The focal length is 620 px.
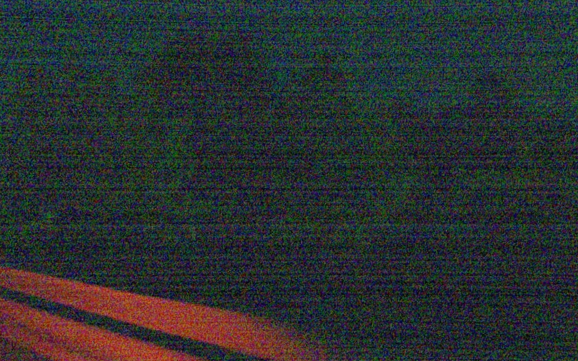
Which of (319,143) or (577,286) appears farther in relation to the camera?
(319,143)

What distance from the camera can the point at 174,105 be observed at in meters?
28.7

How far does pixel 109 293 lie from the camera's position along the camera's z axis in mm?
17888

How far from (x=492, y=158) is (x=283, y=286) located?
2040 inches

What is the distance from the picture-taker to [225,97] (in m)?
30.3

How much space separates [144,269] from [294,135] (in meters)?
9.64

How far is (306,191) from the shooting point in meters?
28.6

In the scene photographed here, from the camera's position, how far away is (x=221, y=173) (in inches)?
1333

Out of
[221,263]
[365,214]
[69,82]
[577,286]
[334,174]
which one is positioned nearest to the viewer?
[577,286]

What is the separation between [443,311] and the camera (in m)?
21.3

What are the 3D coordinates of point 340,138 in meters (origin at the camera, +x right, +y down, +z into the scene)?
(2.24, -1.74, 26.84)

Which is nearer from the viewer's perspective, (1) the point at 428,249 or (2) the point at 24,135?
(2) the point at 24,135

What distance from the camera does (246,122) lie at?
1266 inches

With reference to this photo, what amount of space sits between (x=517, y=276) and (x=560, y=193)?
262 cm

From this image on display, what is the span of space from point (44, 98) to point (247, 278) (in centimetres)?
1108

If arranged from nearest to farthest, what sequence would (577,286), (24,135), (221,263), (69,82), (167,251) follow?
(577,286) → (24,135) → (69,82) → (221,263) → (167,251)

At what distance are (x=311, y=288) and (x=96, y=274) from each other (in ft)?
22.9

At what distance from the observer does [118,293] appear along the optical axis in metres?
18.1

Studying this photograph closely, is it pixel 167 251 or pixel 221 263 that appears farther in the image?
pixel 167 251

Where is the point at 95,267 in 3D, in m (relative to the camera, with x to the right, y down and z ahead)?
(-5.47, 2.40, 18.30)

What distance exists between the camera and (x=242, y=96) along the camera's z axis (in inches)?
1101

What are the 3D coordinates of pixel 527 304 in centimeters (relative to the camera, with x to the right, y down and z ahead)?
(532, 269, 1344)

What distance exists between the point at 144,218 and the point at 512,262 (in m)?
10.1
